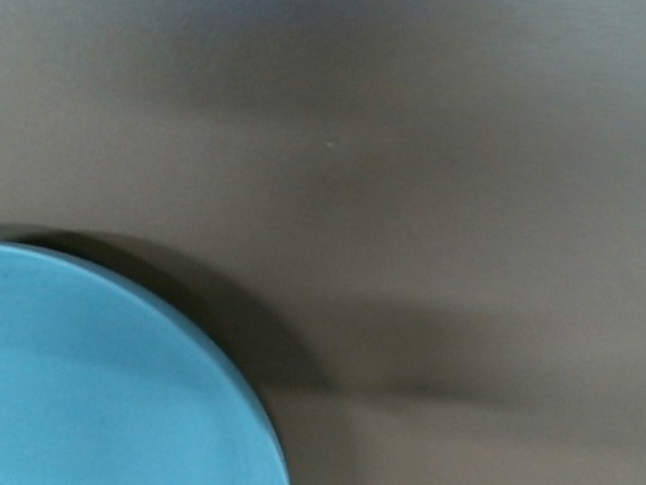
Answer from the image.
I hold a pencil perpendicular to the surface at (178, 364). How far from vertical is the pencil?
2°
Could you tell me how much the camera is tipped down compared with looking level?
68°
